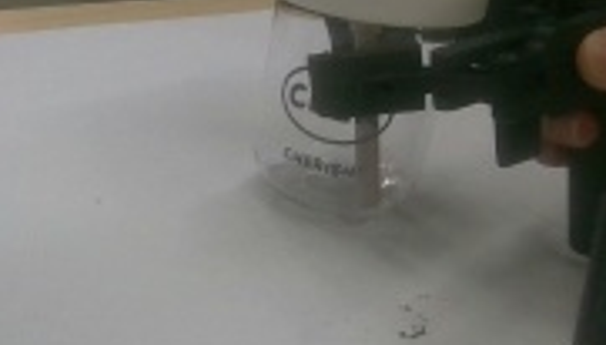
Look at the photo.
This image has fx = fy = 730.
Prompt: distance from camera to the jar located at column 346, row 122? (in centimeters) Answer in a sentence.
Response: The camera is 27.8 cm from the jar located at column 346, row 122.

Prompt: How far does the camera sit from point column 128, row 112? (in centimeters) Tell me briefly.
Response: About 35.9 cm.

Prompt: distance from camera to point column 584, row 152? (in centimeters) Answer in a sentence.
Response: The camera is 28.9 cm from point column 584, row 152.

Prompt: What distance is point column 28, row 175 from the camera at? (in centimeters) Tell me briefly.
Response: Around 28.6 cm.

Prompt: Okay, point column 326, row 226 versus point column 480, row 139: which one's closer to the camera? Answer in a sentence.
Response: That's point column 326, row 226.

